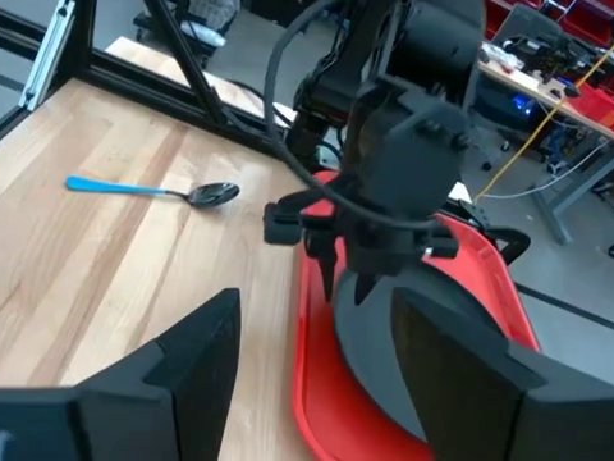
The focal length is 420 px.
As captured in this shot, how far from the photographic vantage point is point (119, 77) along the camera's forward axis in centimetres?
57.7

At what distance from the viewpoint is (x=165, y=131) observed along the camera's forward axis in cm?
56.3

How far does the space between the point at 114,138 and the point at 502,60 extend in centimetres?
224.6

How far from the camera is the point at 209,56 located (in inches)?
92.53

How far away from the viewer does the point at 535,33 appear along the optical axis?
232.8 centimetres

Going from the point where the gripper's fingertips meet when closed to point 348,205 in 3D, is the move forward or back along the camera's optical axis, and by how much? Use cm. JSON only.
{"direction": "forward", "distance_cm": 17.8}

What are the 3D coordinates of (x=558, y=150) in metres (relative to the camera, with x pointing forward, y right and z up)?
(3.494, 2.023, 0.648)

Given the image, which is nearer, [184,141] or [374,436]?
[374,436]

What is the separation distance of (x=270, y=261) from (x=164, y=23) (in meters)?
0.33

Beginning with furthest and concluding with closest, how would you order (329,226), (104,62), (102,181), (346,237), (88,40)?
(104,62)
(88,40)
(102,181)
(329,226)
(346,237)

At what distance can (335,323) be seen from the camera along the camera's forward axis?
435mm

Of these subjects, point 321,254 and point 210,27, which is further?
point 210,27

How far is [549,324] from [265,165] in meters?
1.97

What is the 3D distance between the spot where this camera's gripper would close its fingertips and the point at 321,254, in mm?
269

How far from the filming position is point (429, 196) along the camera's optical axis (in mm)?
283

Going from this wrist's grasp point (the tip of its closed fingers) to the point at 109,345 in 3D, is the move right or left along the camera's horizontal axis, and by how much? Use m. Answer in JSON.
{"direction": "left", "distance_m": 0.169}

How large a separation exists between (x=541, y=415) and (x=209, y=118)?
602 mm

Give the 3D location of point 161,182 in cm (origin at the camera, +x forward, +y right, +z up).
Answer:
(49.3, -17.9, 5.9)

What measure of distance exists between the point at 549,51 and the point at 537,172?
1.40 m

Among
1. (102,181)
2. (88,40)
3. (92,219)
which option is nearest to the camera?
(92,219)

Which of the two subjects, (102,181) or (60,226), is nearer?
(60,226)

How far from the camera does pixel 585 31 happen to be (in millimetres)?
3318

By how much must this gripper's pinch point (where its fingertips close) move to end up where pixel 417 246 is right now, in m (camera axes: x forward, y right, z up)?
(0.203, 0.079, 0.007)

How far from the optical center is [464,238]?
696mm

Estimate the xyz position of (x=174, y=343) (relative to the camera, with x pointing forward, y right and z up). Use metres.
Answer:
(0.070, -0.023, -0.020)

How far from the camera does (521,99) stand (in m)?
2.84

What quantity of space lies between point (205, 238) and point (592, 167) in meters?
3.04
